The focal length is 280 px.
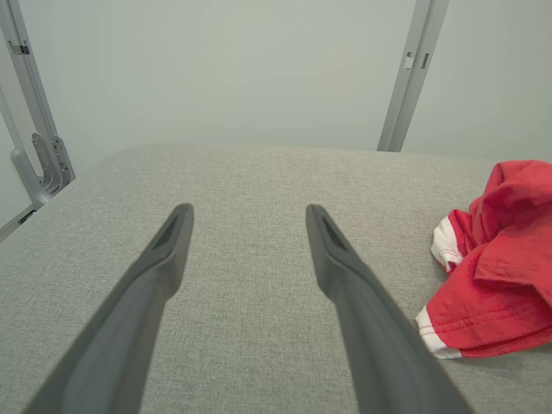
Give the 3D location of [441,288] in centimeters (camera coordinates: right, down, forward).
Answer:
(12.3, 6.1, 22.6)

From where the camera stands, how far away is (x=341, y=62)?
2.239 feet

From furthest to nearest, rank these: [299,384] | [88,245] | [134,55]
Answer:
[134,55] → [88,245] → [299,384]

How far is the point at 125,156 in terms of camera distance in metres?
0.420

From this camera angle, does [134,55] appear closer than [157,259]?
No

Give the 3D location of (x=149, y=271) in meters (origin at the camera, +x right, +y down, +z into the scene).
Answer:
(-0.035, 0.018, 0.075)

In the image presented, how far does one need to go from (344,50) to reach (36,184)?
872mm

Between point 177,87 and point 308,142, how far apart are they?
0.379 metres

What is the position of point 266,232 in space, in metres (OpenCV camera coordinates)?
(-0.010, 0.026, 0.287)

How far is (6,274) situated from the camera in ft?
0.730

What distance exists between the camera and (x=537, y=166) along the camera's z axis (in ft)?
0.794

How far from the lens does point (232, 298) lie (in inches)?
8.76

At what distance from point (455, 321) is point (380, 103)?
662 millimetres

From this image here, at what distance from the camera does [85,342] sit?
56 mm

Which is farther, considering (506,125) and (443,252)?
(506,125)

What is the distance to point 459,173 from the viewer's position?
423 mm

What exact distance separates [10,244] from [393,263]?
376 millimetres

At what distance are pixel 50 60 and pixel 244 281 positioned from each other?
787mm

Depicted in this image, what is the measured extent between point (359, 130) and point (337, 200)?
519 mm

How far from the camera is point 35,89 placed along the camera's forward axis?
655 millimetres

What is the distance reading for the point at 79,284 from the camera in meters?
0.219

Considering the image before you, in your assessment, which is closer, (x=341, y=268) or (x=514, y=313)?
(x=341, y=268)

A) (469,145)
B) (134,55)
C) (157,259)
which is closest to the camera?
(157,259)
